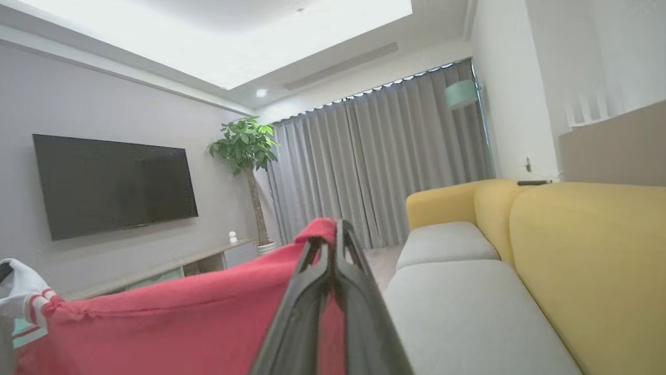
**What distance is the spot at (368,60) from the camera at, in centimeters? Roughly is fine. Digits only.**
352

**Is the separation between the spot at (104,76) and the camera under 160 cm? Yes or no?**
no

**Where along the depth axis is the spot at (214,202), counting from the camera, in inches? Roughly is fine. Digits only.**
125

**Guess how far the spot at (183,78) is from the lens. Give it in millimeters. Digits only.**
3016

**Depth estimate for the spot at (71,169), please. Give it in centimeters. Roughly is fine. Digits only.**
190

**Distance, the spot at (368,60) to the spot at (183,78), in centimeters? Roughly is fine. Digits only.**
211

